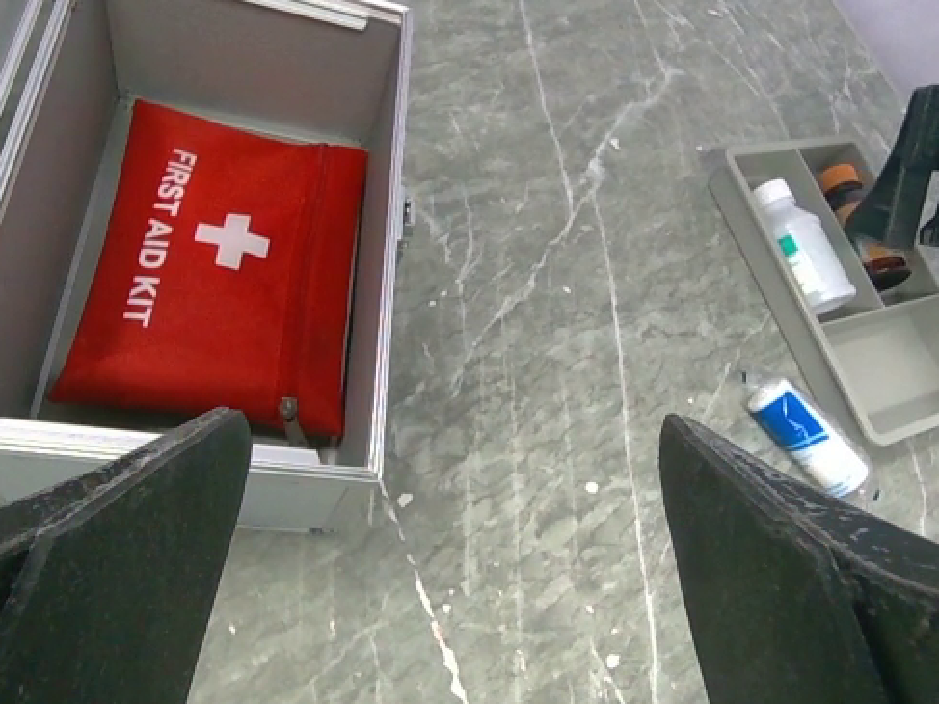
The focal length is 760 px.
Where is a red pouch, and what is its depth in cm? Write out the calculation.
Pixel: (220, 292)
Endpoints: (102, 252), (349, 284)
Size in pixels = sqrt((349 - 102)**2 + (284 - 252)**2) = 249 px
Physical size ~ 12.4 cm
Depth = focal length * physical size / size in pixels = 760 * 12.4 / 249 = 37.8 cm
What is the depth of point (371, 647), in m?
0.372
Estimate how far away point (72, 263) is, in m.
0.399
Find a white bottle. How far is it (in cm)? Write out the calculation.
Pixel: (799, 234)
Endpoints: (770, 182), (838, 308)
Size in pixels = sqrt((838 - 770)**2 + (308 - 182)**2) = 143 px
Physical size ~ 10.3 cm
Depth = focal length * physical size / size in pixels = 760 * 10.3 / 143 = 54.7 cm
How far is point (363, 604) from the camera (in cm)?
37.8
